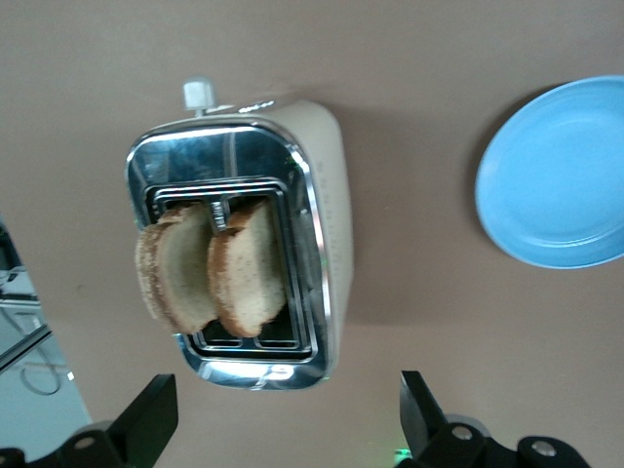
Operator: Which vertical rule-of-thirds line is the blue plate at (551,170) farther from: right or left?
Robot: left
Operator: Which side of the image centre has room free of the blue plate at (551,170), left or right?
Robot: left
